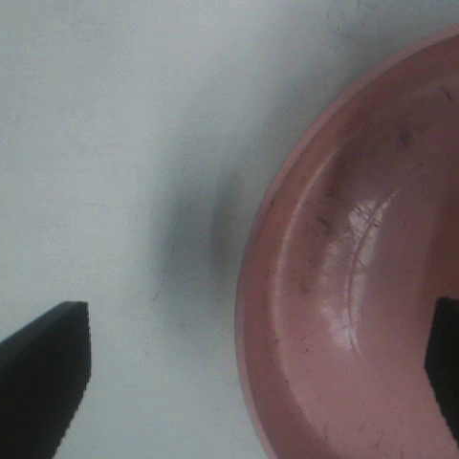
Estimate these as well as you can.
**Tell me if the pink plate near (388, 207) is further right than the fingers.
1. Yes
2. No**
1

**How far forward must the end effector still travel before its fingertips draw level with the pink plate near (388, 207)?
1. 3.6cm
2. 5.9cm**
2

